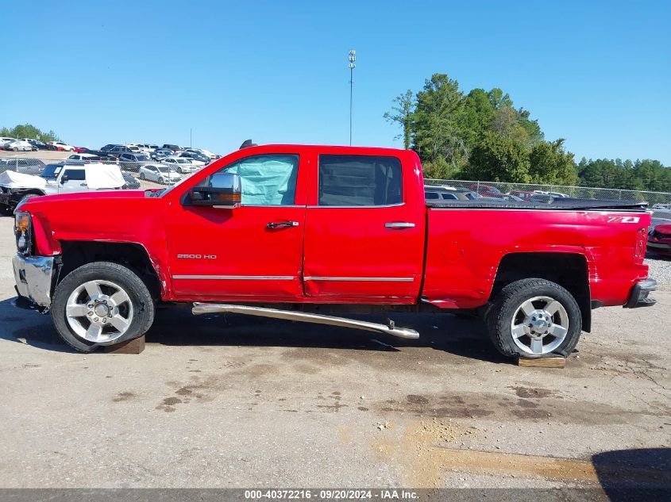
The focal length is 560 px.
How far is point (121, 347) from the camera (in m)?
5.254
